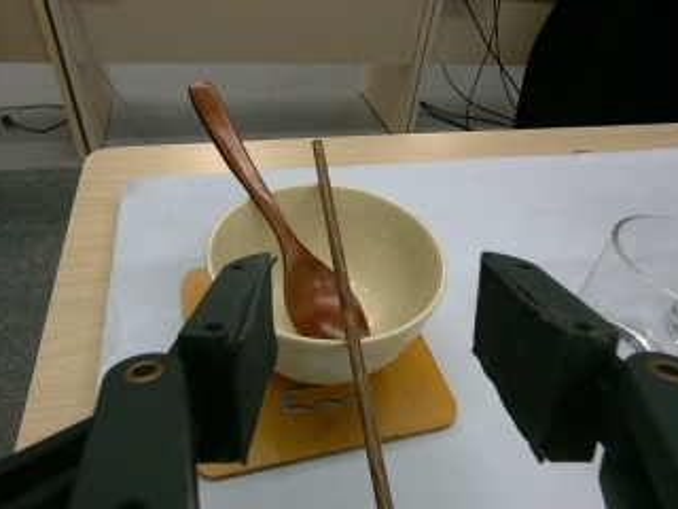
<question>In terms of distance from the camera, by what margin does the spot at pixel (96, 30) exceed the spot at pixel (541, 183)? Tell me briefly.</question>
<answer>About 0.925 m further away.</answer>
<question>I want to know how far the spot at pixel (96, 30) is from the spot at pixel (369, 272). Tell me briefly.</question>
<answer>Looks like 1.485 m.</answer>
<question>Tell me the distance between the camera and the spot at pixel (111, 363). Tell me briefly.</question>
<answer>Roughly 0.251 m from the viewpoint.</answer>
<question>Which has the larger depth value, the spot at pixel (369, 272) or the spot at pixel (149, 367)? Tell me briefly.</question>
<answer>The spot at pixel (369, 272), by depth.</answer>
